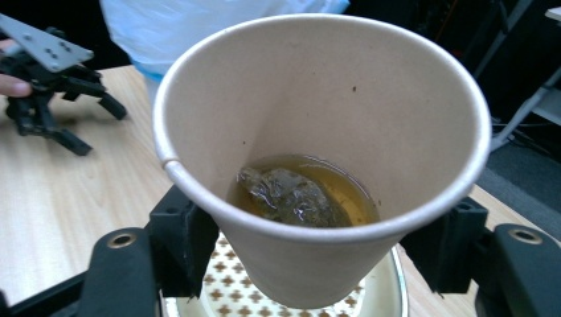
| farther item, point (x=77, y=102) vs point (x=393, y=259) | point (x=77, y=102) |
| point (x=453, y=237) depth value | 3 inches |
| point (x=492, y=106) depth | 73 inches |
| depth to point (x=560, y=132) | 64 inches |
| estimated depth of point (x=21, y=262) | 11 inches |
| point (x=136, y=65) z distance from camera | 12 inches |
